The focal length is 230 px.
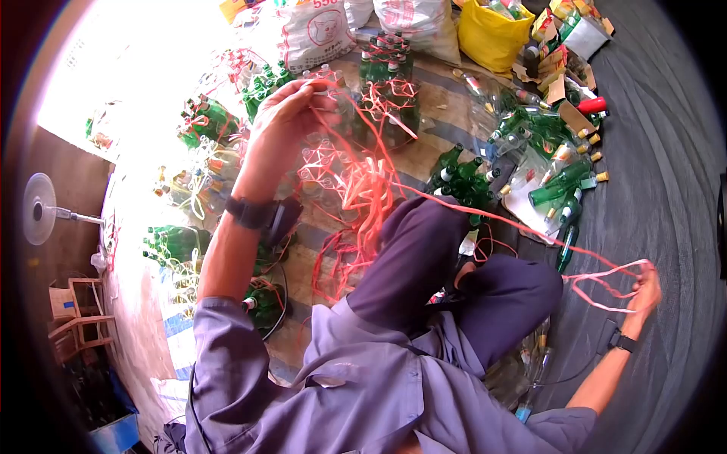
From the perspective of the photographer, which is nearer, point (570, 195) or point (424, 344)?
point (424, 344)

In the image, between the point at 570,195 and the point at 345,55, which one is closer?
the point at 570,195

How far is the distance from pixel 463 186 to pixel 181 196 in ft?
3.638

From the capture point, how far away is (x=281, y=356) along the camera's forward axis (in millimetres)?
779

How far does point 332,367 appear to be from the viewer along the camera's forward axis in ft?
0.878

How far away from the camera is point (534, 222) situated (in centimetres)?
83.5

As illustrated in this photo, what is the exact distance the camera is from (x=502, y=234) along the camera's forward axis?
0.826 m

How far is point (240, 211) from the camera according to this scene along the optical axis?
0.254 metres

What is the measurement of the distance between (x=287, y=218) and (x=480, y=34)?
1209 millimetres

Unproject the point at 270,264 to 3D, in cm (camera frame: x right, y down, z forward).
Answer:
(-38.6, 13.2, 75.5)

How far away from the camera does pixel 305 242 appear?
2.821ft

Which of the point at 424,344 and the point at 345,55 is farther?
the point at 345,55

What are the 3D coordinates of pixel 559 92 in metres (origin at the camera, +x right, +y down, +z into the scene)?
(0.793, -0.594, 0.663)

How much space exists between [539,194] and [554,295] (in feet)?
1.906

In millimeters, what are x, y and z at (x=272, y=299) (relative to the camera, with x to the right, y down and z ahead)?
(-363, 244, 707)

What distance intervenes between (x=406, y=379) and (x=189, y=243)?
90.4 centimetres

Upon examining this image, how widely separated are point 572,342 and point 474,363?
1.943ft

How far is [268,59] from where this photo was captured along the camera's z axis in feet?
2.697

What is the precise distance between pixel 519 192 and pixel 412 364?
82.7 cm

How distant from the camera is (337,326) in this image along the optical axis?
1.393ft

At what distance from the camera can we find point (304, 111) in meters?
0.277

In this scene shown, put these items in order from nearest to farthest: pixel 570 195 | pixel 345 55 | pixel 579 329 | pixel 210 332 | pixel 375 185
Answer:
pixel 210 332 < pixel 375 185 < pixel 579 329 < pixel 570 195 < pixel 345 55

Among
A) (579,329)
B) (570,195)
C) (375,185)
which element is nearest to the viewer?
(375,185)
